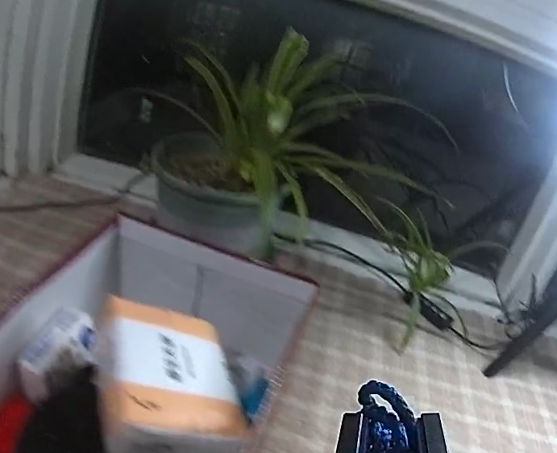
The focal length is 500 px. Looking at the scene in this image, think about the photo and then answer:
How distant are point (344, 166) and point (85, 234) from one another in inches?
12.40

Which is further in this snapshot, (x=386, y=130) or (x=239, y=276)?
(x=386, y=130)

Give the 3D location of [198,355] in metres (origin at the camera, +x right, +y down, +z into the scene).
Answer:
(-0.054, 0.083, 0.318)

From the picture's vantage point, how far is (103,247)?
407mm

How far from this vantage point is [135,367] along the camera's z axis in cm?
27.7

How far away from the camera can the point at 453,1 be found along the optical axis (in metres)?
0.463

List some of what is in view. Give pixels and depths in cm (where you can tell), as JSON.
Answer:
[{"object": "blue braided cord", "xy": [390, 450]}, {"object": "potted plant", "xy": [217, 184]}, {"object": "small white pack", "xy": [56, 349], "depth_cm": 33.2}, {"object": "orange-and-white pack", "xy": [164, 385], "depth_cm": 27.7}]

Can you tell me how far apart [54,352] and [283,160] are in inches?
11.67

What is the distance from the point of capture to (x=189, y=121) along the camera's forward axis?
65.2cm

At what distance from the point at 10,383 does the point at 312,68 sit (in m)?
0.394

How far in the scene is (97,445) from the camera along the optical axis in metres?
0.257

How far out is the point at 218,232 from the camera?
491 mm

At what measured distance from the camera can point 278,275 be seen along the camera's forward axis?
1.316 ft

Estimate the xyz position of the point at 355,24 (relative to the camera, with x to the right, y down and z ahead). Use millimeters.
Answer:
(79, -239, 549)

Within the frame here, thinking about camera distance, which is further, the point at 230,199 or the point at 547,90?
the point at 547,90

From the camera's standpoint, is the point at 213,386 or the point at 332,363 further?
the point at 332,363

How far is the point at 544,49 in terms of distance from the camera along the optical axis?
18.24 inches

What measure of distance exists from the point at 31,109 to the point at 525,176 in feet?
2.179
